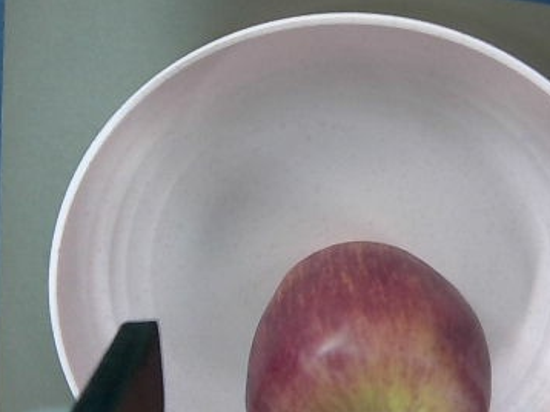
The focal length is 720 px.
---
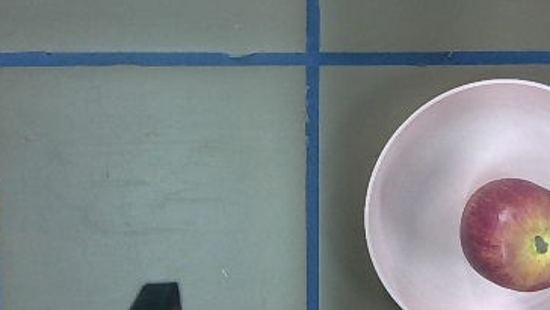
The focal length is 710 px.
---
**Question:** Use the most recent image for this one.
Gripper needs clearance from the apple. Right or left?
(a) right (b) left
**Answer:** b

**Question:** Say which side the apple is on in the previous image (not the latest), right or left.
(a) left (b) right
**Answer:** b

